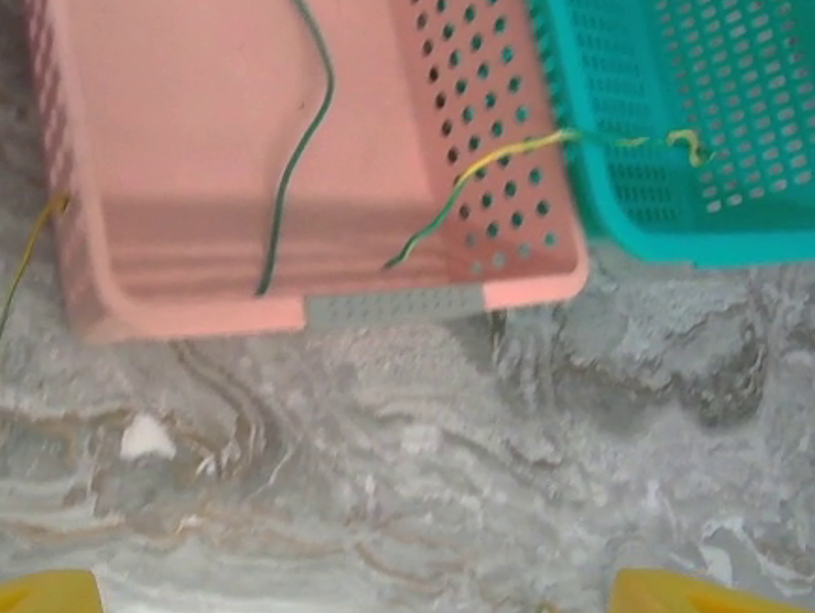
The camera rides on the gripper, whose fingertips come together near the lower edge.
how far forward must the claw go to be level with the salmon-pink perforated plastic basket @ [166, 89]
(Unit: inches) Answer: 10.5 in
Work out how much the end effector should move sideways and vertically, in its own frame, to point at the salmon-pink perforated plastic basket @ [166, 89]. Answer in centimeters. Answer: Left by 8.2 cm and up by 3.0 cm
